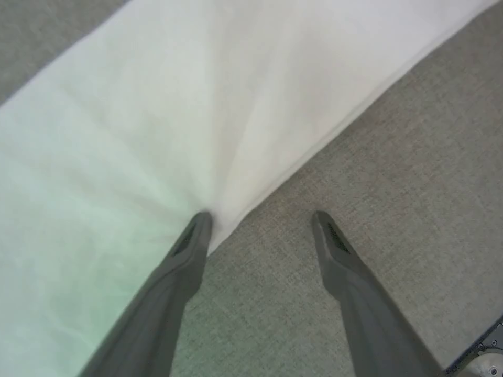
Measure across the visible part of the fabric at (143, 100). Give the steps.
Real size ≈ 9.1 cm
Edge pixels: (87, 37), (245, 214)
Apparent size = sqrt((245 - 87)^2 + (214 - 37)^2) = 237 px
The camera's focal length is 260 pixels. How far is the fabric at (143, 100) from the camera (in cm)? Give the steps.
Distance from the camera = focal length * real size / apparent size = 260 * 9.1 / 237 = 10.0 cm
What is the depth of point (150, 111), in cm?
9.5
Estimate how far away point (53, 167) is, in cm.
9.3
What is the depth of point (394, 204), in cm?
10.6
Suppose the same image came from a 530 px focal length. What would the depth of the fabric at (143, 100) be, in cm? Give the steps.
Distance from the camera = focal length * real size / apparent size = 530 * 9.1 / 237 = 20.4 cm
